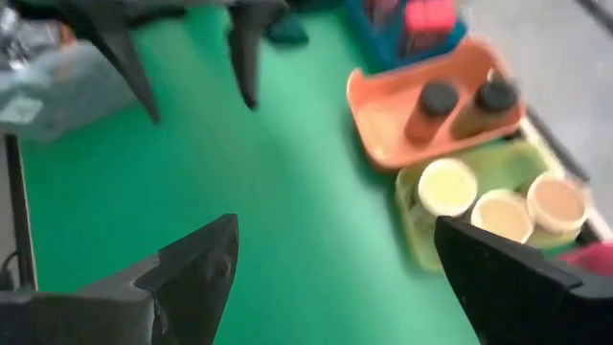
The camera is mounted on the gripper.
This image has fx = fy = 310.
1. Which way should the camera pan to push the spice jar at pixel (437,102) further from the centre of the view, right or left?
Left
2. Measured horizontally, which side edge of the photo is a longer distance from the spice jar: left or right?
Left
